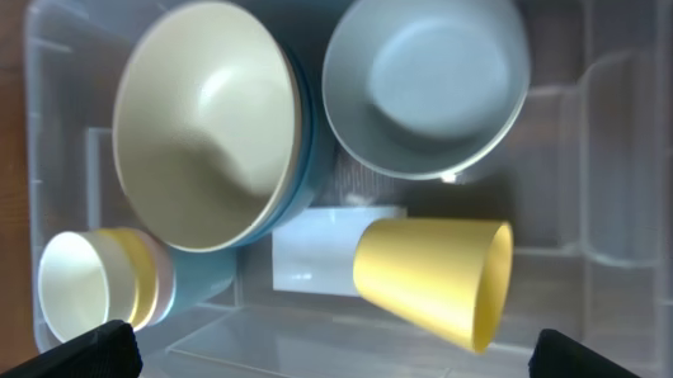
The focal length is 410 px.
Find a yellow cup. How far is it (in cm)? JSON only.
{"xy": [432, 261], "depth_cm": 23.1}
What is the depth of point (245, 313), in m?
0.39
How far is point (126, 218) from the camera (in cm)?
33.7
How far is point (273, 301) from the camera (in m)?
0.38
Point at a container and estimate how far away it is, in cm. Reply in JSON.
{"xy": [302, 364], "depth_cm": 36.5}
